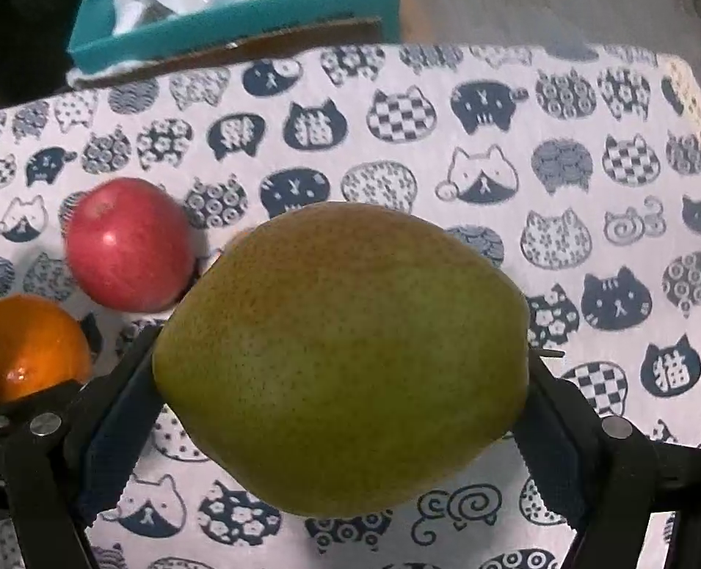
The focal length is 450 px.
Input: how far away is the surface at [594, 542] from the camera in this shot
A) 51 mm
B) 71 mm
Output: A
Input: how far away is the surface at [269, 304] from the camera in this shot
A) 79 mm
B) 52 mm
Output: A
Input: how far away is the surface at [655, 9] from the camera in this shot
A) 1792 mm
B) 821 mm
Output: B
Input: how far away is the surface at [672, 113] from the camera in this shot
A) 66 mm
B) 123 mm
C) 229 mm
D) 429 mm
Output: C
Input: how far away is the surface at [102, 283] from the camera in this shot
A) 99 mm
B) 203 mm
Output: B
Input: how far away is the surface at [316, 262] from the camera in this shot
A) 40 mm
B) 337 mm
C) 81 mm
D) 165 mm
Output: C
